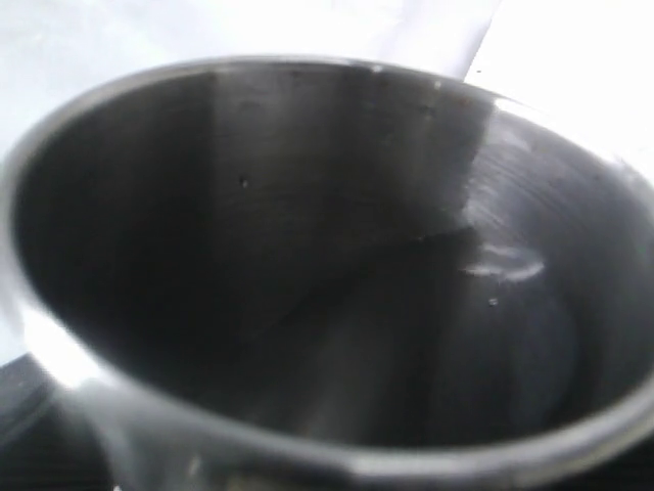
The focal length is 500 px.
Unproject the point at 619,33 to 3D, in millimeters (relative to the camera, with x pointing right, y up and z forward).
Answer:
(267, 171, 460)

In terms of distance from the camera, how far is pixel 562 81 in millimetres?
478

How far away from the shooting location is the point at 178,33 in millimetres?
430

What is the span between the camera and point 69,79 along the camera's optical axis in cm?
37.8

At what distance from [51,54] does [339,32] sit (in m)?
0.28

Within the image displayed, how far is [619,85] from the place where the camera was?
1.372 feet

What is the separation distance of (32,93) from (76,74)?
0.04 meters

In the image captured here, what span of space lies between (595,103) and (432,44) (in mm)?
235

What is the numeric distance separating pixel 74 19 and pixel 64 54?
0.098 feet

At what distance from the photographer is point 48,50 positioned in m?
0.37

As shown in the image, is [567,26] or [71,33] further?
[567,26]

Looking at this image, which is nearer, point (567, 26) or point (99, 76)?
point (99, 76)

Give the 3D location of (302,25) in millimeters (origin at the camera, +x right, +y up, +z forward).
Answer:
(-22, 197, 504)

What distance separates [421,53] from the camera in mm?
594

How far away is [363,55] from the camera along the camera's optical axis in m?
0.54

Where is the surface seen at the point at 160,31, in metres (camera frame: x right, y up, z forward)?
(-0.137, 0.159, 0.422)

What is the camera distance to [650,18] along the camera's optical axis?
0.44m

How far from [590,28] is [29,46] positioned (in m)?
0.50

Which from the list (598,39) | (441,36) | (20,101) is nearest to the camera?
(20,101)

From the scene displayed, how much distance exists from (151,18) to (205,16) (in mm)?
49

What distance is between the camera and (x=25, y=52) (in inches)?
14.31

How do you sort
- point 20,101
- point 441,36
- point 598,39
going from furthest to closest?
point 441,36, point 598,39, point 20,101
